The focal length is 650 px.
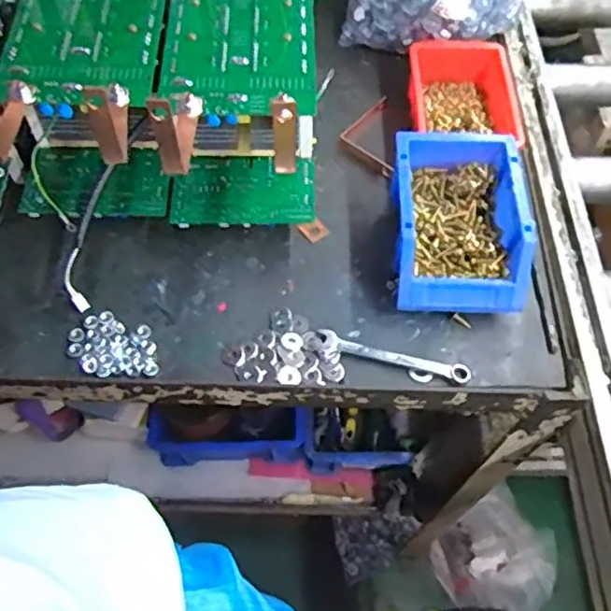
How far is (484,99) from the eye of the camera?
69.1 cm

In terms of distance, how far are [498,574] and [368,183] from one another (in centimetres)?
74.3

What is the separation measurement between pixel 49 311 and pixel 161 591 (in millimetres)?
289

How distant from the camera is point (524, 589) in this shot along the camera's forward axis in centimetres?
102.9

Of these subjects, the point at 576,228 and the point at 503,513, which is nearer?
the point at 576,228

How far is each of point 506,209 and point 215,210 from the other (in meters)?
0.255

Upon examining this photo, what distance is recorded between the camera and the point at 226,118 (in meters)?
0.506

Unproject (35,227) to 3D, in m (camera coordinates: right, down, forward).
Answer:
(-0.251, -0.073, 0.605)

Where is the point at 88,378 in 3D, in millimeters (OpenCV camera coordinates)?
(-173, 58, 517)

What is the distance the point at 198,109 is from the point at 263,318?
17.9 centimetres

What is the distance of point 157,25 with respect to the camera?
550 mm

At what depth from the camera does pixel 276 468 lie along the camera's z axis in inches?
35.21

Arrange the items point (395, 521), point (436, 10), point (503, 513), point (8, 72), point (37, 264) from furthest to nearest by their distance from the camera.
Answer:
point (395, 521), point (503, 513), point (436, 10), point (37, 264), point (8, 72)

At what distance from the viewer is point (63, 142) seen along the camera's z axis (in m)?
0.593

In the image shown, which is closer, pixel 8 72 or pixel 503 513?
pixel 8 72

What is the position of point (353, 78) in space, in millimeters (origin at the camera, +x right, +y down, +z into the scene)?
(52, -245, 705)

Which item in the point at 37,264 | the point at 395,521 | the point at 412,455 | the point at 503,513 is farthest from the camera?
the point at 395,521

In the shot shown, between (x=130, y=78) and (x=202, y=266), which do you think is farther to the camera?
(x=202, y=266)

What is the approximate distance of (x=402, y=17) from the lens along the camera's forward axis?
2.228 feet

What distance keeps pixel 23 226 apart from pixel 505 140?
0.447 metres

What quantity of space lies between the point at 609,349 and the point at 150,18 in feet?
1.591

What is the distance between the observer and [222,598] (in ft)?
1.222

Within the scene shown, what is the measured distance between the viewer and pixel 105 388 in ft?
1.717
